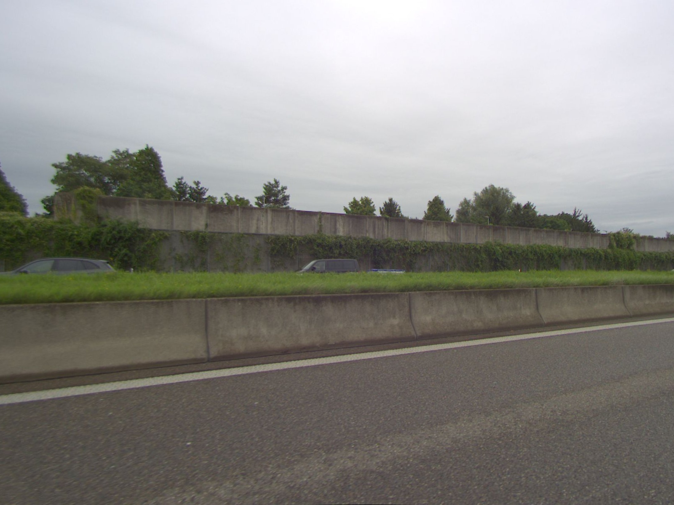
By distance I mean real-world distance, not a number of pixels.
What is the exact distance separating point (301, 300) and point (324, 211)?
32.9 metres

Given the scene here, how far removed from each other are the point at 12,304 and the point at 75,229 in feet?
93.4

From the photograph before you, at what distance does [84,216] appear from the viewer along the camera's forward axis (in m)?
30.7

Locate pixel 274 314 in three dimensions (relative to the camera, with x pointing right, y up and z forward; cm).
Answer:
(-94, -90, 635)

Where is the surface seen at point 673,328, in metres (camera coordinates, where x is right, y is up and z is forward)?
(7.19, -1.56, 8.38)

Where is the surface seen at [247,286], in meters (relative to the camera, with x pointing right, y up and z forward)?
(-1.35, -0.50, 6.44)

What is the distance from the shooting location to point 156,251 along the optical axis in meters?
32.3

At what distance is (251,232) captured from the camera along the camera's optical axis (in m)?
35.5

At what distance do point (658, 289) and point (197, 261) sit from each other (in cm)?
3013

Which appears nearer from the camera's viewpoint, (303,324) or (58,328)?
(58,328)

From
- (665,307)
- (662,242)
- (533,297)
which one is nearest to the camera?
(533,297)

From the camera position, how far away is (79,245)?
3013 cm

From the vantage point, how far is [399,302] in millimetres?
7388

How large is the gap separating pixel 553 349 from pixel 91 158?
4755 centimetres

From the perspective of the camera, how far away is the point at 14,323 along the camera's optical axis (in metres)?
4.97

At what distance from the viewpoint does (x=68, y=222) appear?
97.2 feet

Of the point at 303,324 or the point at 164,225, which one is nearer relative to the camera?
the point at 303,324

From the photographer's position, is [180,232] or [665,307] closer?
[665,307]

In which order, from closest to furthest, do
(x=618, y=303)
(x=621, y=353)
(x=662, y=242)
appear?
(x=621, y=353) < (x=618, y=303) < (x=662, y=242)

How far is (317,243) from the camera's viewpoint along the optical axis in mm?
37861

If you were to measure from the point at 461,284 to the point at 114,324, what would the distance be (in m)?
6.03

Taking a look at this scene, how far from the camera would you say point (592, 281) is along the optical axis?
10.3 m

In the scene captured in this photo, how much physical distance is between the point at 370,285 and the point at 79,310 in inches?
169
